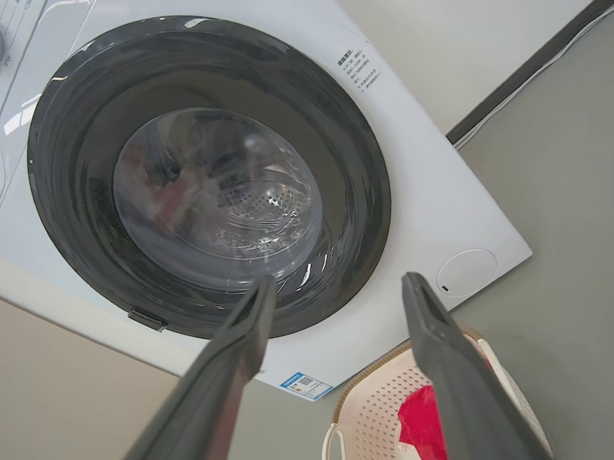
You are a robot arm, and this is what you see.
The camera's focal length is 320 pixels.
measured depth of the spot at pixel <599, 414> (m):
0.339
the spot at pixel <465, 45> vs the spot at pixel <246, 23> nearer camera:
spot at pixel <246, 23>
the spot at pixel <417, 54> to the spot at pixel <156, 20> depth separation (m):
0.524
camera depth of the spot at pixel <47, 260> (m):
0.542
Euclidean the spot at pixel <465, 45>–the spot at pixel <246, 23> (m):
0.760
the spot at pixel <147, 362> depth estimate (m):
1.592
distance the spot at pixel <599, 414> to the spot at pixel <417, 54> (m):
0.889
